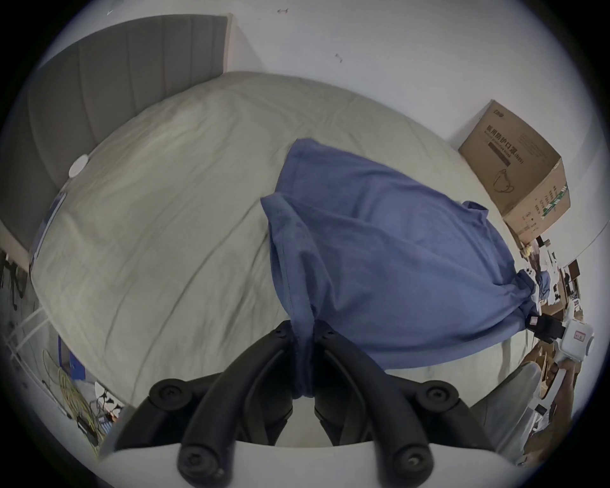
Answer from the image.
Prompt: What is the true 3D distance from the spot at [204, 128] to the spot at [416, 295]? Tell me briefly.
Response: 43.4 cm

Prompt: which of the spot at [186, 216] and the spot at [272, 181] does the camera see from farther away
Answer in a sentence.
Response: That would be the spot at [272, 181].

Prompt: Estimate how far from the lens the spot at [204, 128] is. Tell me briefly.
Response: Roughly 26.1 cm.

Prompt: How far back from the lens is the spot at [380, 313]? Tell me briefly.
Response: Depth: 16.0 cm.

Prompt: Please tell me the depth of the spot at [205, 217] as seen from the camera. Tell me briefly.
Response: Looks like 17.5 cm.

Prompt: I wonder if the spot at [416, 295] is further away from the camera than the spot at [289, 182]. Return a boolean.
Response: False

